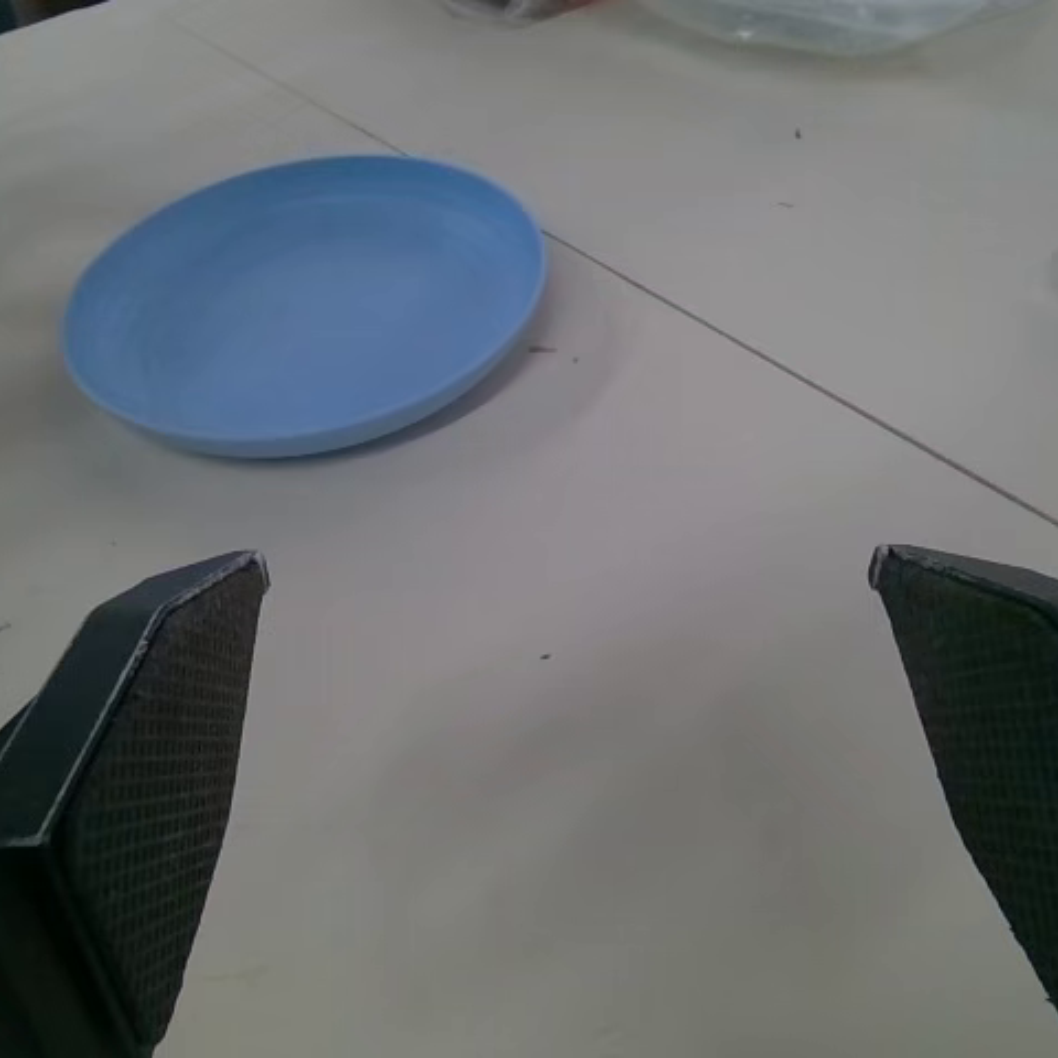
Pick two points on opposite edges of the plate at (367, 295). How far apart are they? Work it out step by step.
True span ≈ 19.5 cm
Edge pixels: (67, 355), (545, 260)
Span in the image = √((545 - 67)² + (355 - 260)²) = 487 px
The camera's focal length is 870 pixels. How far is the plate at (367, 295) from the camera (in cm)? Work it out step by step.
Distance from the camera = focal length × true span / span in the image = 870 × 19.5 / 487 = 34.8 cm
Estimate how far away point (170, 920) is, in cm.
7.2
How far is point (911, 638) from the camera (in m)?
0.095
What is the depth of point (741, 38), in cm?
50.3
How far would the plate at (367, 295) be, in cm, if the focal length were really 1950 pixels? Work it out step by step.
Distance from the camera = focal length × true span / span in the image = 1950 × 19.5 / 487 = 78.1 cm
